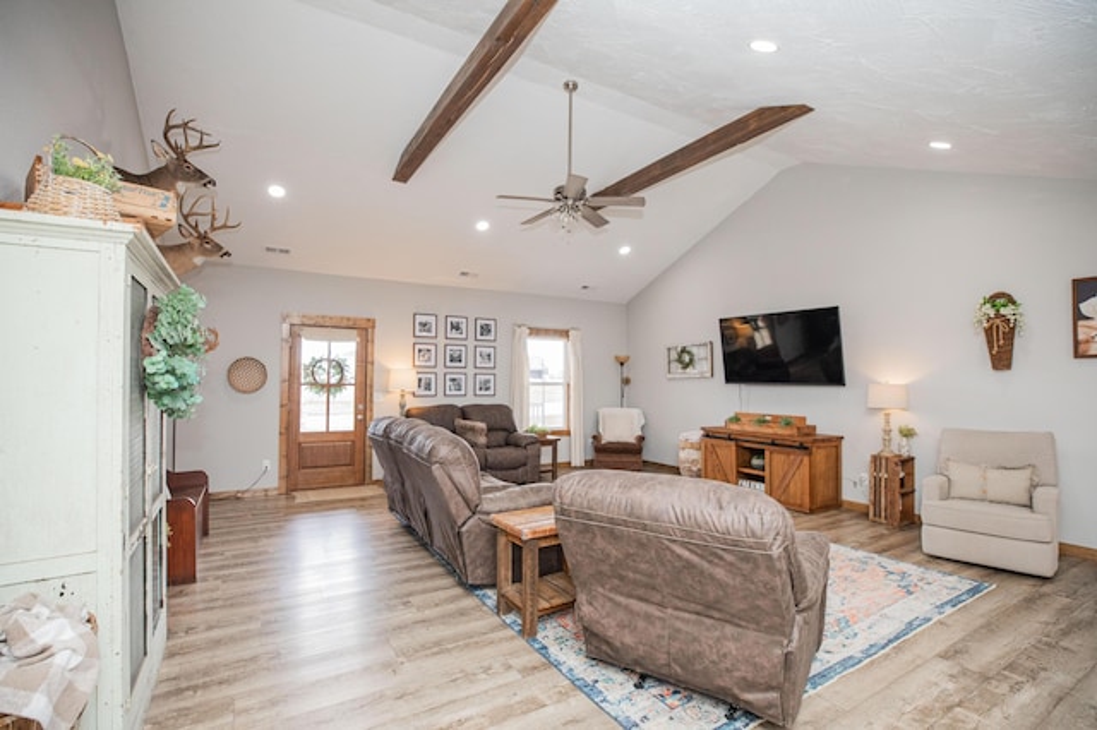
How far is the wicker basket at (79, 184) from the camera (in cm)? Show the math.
Endpoints: (30, 183), (120, 183)
Physical size ≈ 28.1 cm
Apparent size = 120 - 30 = 90 px
Focal length ≈ 530 px
Depth = focal length * physical size / apparent size = 530 * 28.1 / 90 = 165.5 cm
